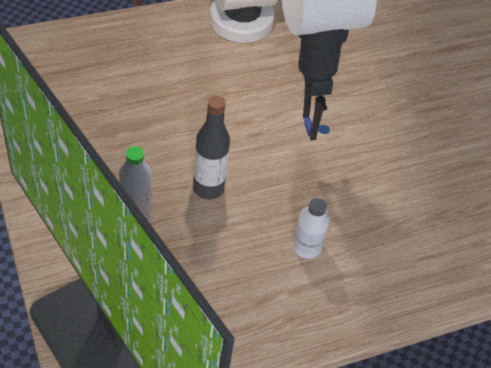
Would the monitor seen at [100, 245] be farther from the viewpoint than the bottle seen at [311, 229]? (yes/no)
No.
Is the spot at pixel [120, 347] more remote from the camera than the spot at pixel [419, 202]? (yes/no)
No.
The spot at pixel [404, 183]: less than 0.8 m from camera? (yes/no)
No.
